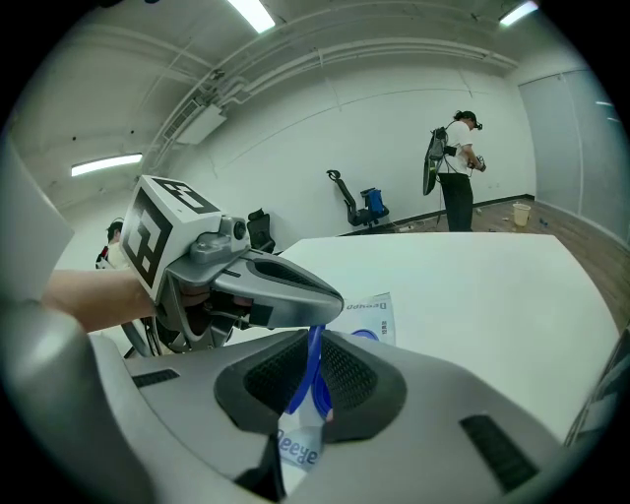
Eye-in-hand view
Input: Could you estimate how far the point at (316,179) is from the camera?
Output: 2.19 meters
Input: Could you estimate how far the point at (344,150) is from the camera?
Output: 1.93 meters
Input: Could you estimate how far the point at (417,146) is from the camera?
Output: 1.69 meters
Input: Could you estimate how far the point at (293,195) is from the camera?
Output: 2.35 meters
